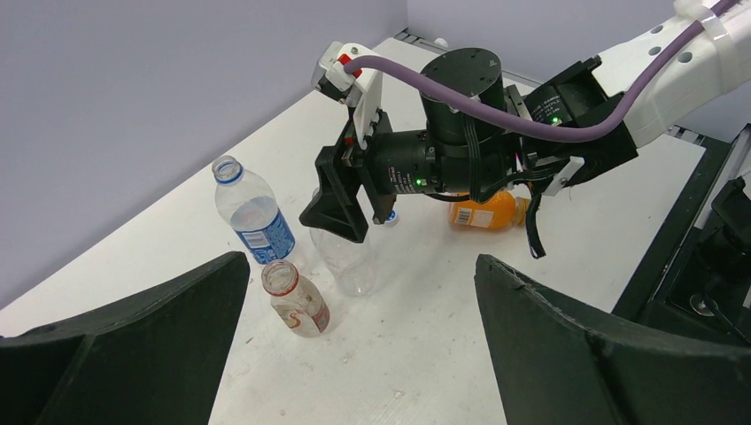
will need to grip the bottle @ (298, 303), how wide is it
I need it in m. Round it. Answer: About 0.06 m.
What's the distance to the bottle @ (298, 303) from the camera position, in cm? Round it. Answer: About 44 cm.
